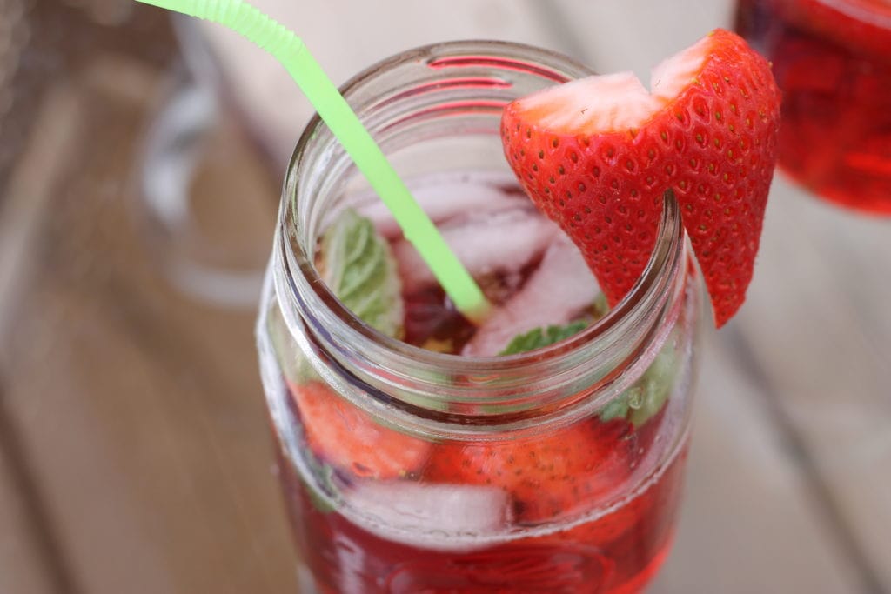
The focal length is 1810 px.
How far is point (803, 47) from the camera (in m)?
0.41
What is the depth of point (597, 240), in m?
0.32
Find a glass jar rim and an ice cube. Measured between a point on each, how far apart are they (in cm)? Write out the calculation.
Glass jar rim: pixel (475, 369), depth ≈ 29.5 cm
Ice cube: pixel (431, 513), depth ≈ 32.2 cm
Gap across the image ≈ 2.8 cm
Depth gap = 32.2 − 29.5 = 2.7 cm
Distance = √(gap across the image² + depth gap²) = √(2.8² + 2.7²) = 3.9 cm
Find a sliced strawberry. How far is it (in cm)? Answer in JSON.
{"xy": [652, 155], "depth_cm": 30.2}
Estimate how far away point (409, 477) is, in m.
0.32
